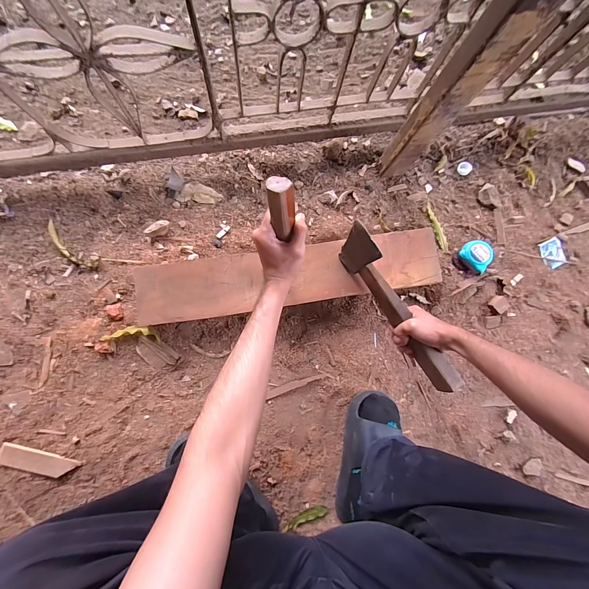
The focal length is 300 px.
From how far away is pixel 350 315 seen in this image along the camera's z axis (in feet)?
2.12

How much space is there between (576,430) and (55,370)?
2.620ft

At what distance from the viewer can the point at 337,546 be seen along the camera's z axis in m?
0.43

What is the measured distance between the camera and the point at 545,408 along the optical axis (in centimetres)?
33.2

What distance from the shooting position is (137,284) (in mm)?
550

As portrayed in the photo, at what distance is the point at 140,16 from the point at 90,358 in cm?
84.7

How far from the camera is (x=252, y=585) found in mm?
336

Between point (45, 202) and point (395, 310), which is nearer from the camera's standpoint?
point (395, 310)

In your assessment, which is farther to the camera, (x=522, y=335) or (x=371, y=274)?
(x=522, y=335)

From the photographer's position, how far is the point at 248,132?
2.012 feet

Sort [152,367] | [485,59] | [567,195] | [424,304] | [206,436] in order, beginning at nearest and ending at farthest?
[206,436]
[485,59]
[152,367]
[424,304]
[567,195]

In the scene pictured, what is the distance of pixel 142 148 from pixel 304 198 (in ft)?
1.13

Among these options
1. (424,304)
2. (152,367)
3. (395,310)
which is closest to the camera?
(395,310)

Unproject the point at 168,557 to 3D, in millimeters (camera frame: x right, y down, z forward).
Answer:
(-96, 201, 224)

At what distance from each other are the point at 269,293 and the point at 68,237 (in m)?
0.49

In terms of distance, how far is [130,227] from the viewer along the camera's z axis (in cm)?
63.8

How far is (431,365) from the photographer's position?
0.53 meters

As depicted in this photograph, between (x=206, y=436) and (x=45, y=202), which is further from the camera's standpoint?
(x=45, y=202)

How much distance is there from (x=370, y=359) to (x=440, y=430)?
22.3cm

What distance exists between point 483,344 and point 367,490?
292 mm

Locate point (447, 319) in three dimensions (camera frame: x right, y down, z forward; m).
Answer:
(0.339, 0.057, 0.657)

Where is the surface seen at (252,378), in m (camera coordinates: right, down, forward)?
(-0.052, 0.105, 0.365)

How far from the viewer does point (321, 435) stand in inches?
24.05
